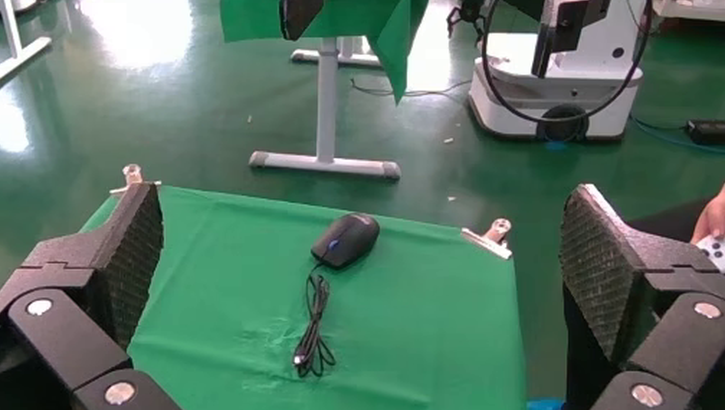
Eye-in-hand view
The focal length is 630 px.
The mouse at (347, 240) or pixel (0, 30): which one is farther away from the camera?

Pixel (0, 30).

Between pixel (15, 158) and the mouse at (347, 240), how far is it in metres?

Approx. 1.98 meters.

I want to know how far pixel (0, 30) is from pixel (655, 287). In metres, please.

Approx. 3.91 meters.

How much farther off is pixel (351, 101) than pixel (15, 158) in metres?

Approx. 0.50 meters.

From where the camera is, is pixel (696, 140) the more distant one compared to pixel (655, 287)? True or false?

True.

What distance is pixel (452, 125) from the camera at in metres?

Approx. 2.70 meters.

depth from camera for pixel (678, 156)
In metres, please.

Approx. 2.64 meters.

